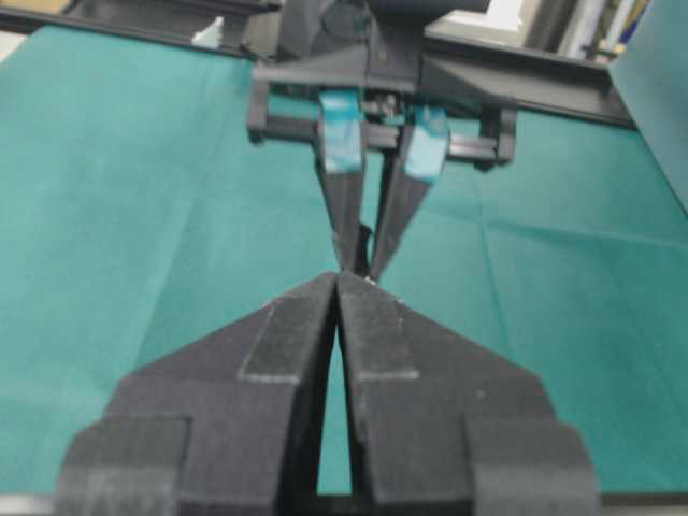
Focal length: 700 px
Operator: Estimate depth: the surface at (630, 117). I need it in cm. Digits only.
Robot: 85.1
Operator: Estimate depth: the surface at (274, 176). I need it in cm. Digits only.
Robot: 61.4
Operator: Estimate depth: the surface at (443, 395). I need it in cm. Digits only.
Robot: 7.8
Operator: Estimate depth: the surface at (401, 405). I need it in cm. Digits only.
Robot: 7.6
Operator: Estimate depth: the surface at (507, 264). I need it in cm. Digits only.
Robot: 57.6
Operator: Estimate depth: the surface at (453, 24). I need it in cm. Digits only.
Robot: 121.0
